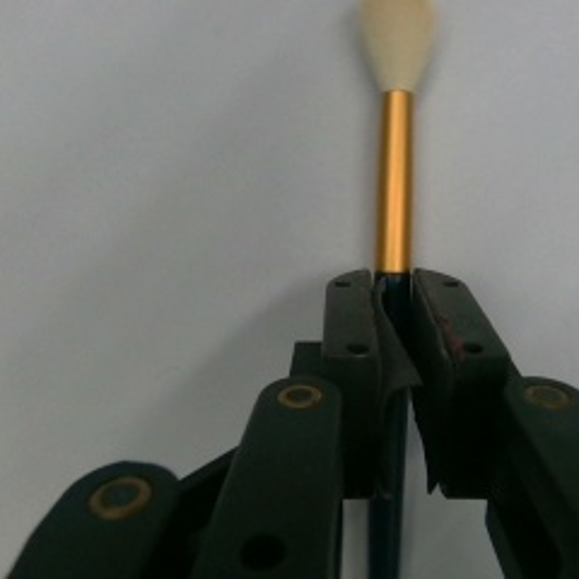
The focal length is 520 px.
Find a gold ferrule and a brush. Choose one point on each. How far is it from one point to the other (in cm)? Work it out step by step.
Gold ferrule: pixel (394, 138), depth ≈ 10.2 cm
Brush: pixel (406, 37), depth ≈ 9.3 cm
Difference across the image ≈ 1.6 cm
Depth difference = 10.2 - 9.3 = 0.9 cm
Straight-line distance = √(difference across the image² + depth difference²) = √(1.6² + 0.9²) = 1.8 cm
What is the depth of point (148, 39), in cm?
10.6
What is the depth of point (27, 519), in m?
0.107
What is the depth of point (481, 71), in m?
0.106
